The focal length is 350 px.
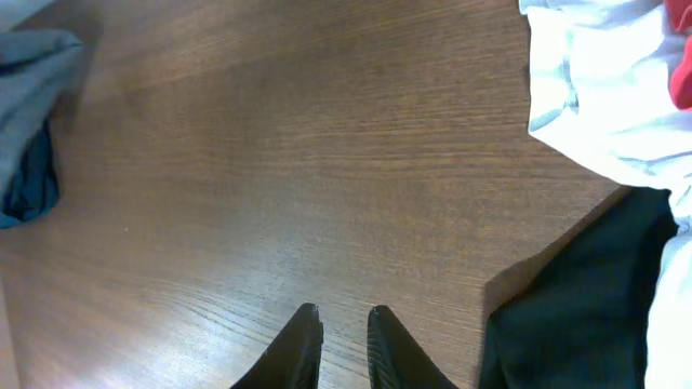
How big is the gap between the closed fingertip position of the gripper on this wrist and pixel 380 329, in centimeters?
2.1

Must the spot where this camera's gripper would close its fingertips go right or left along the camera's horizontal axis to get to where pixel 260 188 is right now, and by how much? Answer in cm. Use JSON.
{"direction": "left", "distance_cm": 7.7}

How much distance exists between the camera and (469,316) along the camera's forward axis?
0.236 meters

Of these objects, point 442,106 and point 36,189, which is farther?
point 36,189

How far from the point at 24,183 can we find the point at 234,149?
1.466 feet

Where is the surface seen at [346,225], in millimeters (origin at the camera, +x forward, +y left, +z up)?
(281, -3, -26)

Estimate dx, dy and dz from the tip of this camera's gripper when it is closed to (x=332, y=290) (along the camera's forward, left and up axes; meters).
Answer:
(0.201, 0.009, -0.047)

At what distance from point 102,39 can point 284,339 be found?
0.534 metres

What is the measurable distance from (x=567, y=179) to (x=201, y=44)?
0.338m

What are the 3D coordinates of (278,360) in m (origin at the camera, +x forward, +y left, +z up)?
(0.063, 0.012, -0.030)

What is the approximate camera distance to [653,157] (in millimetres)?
168

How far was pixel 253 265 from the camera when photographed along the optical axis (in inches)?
13.59

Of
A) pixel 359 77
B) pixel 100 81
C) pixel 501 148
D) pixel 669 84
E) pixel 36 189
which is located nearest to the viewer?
pixel 669 84

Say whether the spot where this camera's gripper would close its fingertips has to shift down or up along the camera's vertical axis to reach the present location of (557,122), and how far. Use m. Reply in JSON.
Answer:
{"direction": "up", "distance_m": 0.073}

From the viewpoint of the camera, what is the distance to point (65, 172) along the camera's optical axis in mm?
560

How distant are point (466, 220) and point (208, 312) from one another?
0.309 meters

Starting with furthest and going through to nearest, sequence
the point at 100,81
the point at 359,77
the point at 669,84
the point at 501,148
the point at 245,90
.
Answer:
the point at 100,81
the point at 245,90
the point at 359,77
the point at 501,148
the point at 669,84

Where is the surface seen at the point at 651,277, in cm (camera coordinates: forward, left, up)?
(17.4, -15.5, -4.2)

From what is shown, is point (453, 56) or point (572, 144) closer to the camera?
point (572, 144)

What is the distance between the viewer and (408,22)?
234 millimetres

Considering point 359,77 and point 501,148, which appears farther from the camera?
point 359,77

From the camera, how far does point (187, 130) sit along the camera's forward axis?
0.376m

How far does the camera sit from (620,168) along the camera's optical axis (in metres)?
0.178

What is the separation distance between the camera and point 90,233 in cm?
53.7

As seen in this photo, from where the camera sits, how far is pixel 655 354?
16.6cm

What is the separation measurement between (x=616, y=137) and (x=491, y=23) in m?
0.094

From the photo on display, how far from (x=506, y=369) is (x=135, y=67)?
0.476 metres
